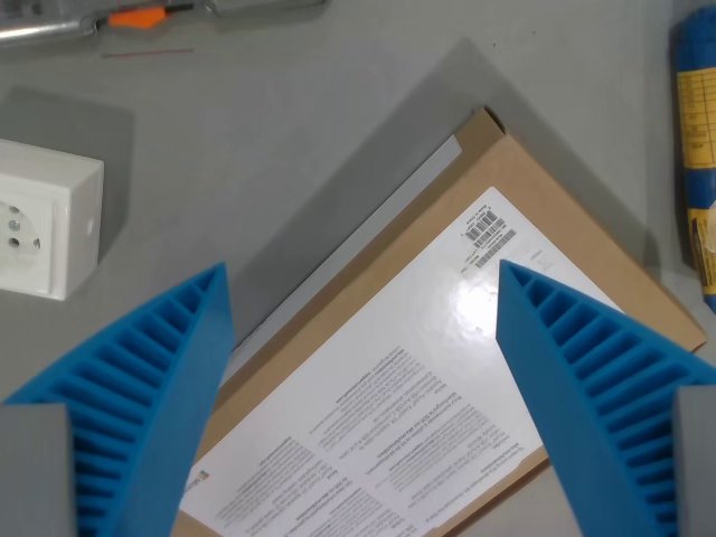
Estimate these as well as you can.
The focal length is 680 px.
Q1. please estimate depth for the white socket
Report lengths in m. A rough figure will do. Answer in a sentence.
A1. The distance from the camera to the white socket is 0.32 metres.

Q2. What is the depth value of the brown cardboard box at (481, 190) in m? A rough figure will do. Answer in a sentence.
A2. The brown cardboard box at (481, 190) appears at a camera distance of 0.30 metres.

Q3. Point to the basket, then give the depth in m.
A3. No basket in view, so I can't say.

